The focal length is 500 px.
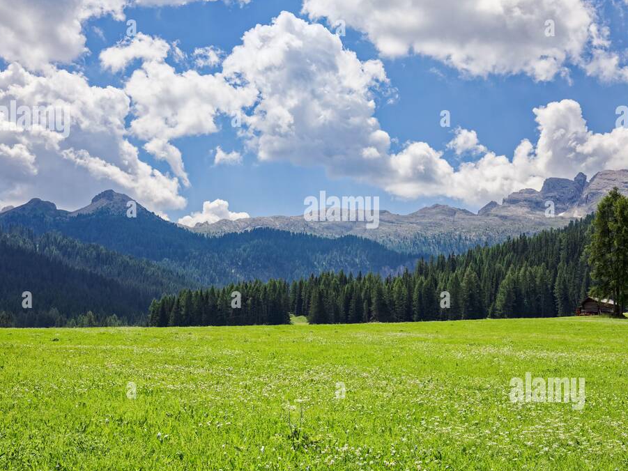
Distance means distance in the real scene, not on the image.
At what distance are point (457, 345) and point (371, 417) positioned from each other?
1050 inches

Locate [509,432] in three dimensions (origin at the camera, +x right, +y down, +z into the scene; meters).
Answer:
(5.67, 5.73, 14.09)

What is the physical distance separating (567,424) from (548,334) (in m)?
38.9

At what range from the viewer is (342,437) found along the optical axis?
1334cm

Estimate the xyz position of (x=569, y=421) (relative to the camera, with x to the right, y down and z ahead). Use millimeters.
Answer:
(8219, 5992, 15522)

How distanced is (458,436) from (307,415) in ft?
15.3

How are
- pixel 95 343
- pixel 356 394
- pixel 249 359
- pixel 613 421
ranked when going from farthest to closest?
pixel 95 343
pixel 249 359
pixel 356 394
pixel 613 421

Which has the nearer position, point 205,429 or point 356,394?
point 205,429

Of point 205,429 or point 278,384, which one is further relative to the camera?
point 278,384

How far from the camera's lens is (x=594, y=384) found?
22.2m

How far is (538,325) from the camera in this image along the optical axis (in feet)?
197

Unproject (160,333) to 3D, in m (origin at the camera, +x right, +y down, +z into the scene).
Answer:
(-15.07, 9.72, 50.01)

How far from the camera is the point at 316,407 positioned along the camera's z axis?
54.6 feet

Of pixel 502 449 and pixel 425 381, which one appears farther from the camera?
pixel 425 381

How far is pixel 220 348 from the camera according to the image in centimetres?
3651

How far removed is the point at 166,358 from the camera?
29.8 m

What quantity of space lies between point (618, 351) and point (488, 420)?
25.9m

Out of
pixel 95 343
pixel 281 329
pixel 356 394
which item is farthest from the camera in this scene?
pixel 281 329

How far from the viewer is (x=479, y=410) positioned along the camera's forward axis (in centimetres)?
1673

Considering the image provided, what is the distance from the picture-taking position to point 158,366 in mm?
26493

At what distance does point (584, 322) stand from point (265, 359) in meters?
49.5

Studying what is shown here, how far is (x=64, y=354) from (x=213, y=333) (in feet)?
77.7

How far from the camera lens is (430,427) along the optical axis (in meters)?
14.4
